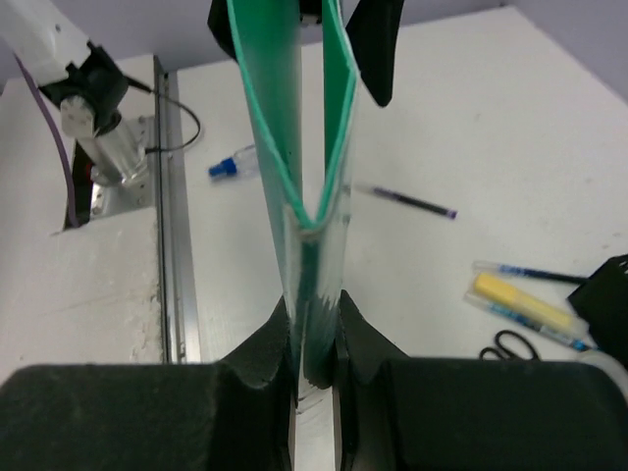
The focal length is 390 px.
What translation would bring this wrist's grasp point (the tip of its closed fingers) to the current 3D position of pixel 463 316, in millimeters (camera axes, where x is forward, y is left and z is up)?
(268, -159, -62)

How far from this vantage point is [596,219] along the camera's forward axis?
0.479m

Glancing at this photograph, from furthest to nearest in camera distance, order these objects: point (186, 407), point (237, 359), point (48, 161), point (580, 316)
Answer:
point (48, 161), point (580, 316), point (237, 359), point (186, 407)

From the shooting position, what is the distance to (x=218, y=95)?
0.667 meters

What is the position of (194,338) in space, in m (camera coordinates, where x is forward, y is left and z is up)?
(0.418, 0.135, -0.109)

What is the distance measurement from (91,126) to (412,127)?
1.447ft

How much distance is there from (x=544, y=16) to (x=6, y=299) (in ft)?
3.183

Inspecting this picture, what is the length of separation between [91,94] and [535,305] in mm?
546

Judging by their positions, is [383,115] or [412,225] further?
[383,115]

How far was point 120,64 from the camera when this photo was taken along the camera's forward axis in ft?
2.360

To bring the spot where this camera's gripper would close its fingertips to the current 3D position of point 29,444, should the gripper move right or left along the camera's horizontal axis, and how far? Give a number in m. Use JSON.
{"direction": "left", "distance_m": 0.020}

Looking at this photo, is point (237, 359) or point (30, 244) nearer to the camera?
point (237, 359)

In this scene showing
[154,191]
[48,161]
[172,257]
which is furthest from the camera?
[48,161]

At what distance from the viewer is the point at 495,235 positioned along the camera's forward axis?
473 mm

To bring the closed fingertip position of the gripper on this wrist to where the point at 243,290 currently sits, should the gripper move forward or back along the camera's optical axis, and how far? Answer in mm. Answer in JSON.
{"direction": "forward", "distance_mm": 300}

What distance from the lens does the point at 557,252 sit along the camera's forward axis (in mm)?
456

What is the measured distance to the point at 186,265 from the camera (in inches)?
18.58

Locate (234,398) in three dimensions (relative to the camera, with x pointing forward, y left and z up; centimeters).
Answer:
(4.3, 0.9, -1.8)

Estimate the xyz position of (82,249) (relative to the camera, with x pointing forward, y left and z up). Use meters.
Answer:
(0.487, 0.300, -0.015)

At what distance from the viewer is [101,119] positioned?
1.521ft

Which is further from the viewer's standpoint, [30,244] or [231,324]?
[30,244]

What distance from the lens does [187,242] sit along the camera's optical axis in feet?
1.610

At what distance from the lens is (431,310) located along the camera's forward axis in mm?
422

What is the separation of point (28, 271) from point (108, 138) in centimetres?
19.3

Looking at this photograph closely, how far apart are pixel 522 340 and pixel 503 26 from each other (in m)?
0.641

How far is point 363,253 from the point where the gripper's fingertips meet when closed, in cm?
32.5

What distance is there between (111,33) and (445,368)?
33.47 inches
